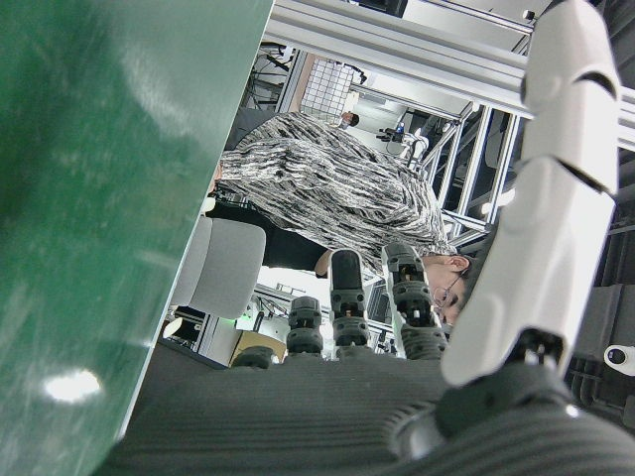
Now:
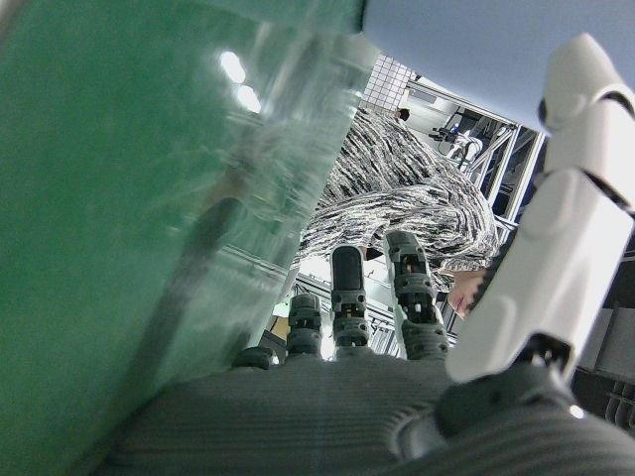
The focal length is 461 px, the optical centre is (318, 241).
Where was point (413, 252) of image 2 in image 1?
moved
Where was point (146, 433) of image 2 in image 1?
on the gripper
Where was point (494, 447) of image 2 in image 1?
on the gripper
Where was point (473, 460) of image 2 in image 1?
on the gripper
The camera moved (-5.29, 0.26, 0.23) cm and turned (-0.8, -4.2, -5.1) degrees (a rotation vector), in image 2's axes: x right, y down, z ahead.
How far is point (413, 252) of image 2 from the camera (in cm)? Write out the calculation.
Match in image 1: it moved, so can't triangulate
Depth by eye ≈ 21.9 cm
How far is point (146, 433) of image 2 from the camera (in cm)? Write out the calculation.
Match in image 1: it moves with the camera, so can't triangulate
Depth by eye ≈ 9.4 cm
